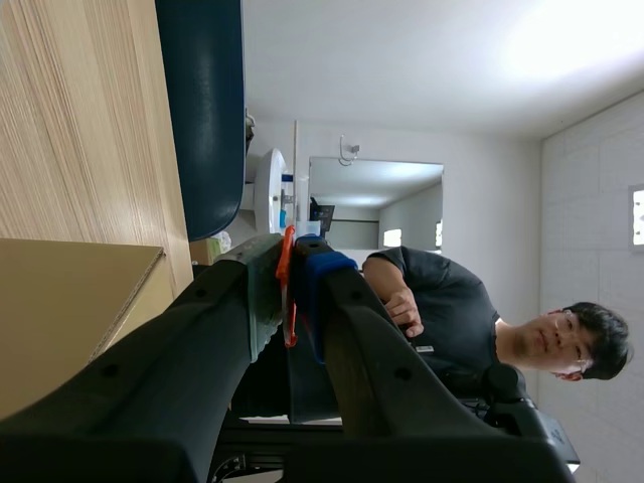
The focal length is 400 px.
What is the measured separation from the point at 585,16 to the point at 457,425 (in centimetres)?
185.9

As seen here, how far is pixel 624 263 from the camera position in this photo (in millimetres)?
1984

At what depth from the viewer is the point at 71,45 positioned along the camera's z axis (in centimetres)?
27.3

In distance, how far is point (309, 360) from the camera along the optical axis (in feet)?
3.570

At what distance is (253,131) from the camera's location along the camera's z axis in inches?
105.20

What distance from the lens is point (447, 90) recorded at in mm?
2084

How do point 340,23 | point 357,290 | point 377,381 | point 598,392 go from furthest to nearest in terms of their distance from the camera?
point 598,392 → point 340,23 → point 357,290 → point 377,381

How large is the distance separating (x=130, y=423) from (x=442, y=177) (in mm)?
2809

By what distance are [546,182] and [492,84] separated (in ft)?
3.341

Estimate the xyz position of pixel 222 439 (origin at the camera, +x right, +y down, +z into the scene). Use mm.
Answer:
(-216, 412, 804)

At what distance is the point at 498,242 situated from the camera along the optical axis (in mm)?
2704

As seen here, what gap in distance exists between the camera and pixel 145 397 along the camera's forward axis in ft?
0.200

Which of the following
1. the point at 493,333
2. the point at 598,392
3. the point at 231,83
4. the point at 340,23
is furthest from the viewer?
the point at 598,392

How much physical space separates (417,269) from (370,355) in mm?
1067

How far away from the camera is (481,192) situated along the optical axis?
2.713 meters

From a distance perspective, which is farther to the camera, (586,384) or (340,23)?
(586,384)

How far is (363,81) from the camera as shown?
205.1 cm

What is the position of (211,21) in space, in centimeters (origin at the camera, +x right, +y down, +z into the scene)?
(-14.1, -26.5, 47.5)

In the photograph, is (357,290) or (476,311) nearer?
(357,290)

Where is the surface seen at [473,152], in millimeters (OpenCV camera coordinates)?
(1006, -600, 2716)

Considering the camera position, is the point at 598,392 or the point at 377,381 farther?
the point at 598,392

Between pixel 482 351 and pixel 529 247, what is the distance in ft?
6.167

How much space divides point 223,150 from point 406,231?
2.737 meters
